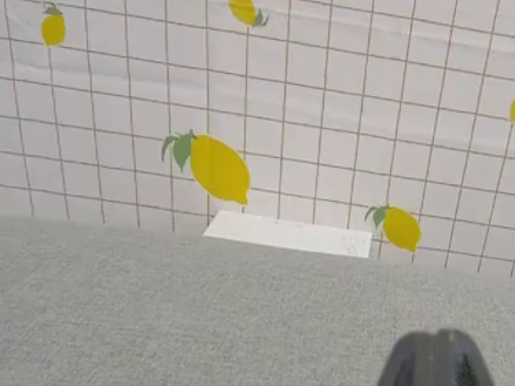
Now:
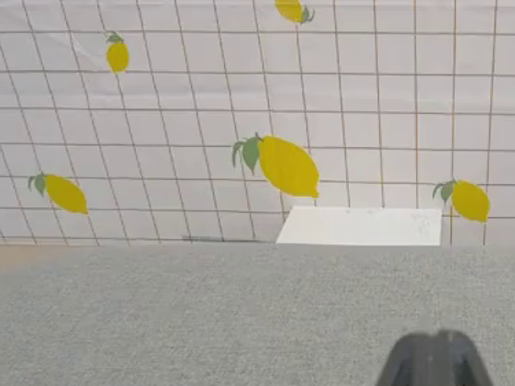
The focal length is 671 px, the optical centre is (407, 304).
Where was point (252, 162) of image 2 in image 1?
[181, 159]
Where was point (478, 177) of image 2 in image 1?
[412, 206]
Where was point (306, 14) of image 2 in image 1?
[260, 18]
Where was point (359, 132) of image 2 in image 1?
[297, 144]
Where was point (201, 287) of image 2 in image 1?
[116, 266]
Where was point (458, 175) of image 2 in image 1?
[392, 201]
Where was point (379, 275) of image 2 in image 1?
[309, 277]
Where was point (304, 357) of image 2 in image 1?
[221, 349]
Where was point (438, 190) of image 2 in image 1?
[371, 213]
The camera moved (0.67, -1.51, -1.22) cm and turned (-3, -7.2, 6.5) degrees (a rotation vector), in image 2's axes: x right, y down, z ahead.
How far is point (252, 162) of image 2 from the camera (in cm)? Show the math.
Match in image 1: (181, 159)
Lens distortion: small
Corrected for the turn = (181, 159) rotated by (3, 7.2, -6.5) degrees = (253, 149)
Parallax in y = 149 - 162 = -13 px
Pixels from centre = 149 - 304 = -155 px
Depth = (focal length * move down - pixels from centre * move ahead) / parallax = (671 * (-1.51) - (-155) * (-1.22)) / (-13) = (-1013.21 - 189.1) / (-13) = -1202.31 / (-13) = 92.5 cm
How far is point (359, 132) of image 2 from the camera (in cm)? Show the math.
Match in image 1: (297, 144)
Lens distortion: small
Corrected for the turn = (297, 144) rotated by (3, 7.2, -6.5) degrees = (362, 118)
Parallax in y = 118 - 132 = -14 px
Pixels from centre = 118 - 304 = -186 px
Depth = (focal length * move down - pixels from centre * move ahead) / parallax = (671 * (-1.51) - (-186) * (-1.22)) / (-14) = (-1013.21 - 226.92) / (-14) = -1240.13 / (-14) = 88.6 cm
